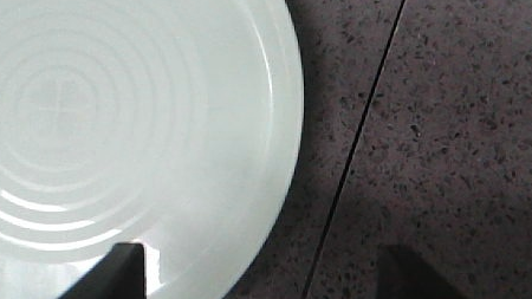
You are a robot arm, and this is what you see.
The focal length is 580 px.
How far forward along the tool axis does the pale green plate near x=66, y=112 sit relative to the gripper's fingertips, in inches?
4.6 in from the fingertips.
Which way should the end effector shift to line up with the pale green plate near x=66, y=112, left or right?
Left, no doubt.
